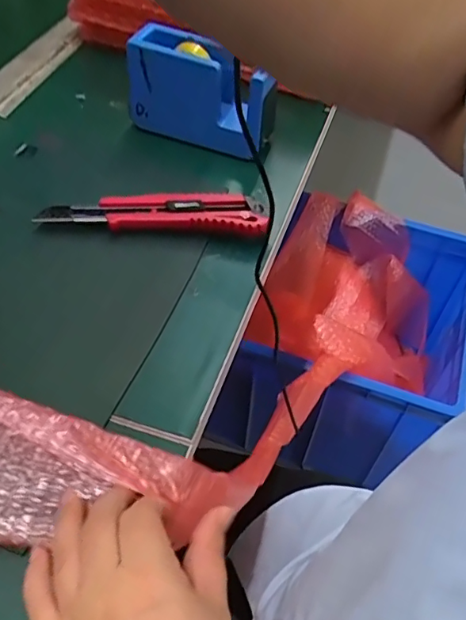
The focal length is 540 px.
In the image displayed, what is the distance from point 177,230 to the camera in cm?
44.4

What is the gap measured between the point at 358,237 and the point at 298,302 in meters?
0.186

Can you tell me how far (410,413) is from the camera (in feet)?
2.675

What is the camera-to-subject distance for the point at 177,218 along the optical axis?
444mm

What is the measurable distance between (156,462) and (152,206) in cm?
22.3

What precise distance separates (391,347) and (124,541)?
0.937m

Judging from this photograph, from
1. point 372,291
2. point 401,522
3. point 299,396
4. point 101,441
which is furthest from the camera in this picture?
point 372,291

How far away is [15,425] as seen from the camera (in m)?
0.307

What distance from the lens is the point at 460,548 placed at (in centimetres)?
17.6

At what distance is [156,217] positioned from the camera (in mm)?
443

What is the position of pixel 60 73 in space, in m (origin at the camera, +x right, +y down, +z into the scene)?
(-0.185, -0.254, 0.625)

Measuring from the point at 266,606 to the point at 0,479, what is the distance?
0.764 feet

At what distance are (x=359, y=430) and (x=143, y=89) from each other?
1.968 ft

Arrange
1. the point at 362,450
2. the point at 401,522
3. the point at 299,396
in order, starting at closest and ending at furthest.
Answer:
the point at 401,522, the point at 299,396, the point at 362,450

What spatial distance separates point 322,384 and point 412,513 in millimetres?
523

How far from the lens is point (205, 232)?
0.443 meters

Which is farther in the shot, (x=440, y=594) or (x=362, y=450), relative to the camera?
(x=362, y=450)

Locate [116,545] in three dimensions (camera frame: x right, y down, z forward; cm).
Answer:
(-5.5, 11.1, 25.0)

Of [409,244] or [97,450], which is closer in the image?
[97,450]

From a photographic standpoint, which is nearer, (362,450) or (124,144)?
(124,144)

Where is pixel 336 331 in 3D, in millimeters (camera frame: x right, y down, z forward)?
(159, 34, 824)

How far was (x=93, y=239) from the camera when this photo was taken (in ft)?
1.451

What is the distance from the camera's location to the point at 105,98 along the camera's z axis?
0.584 meters
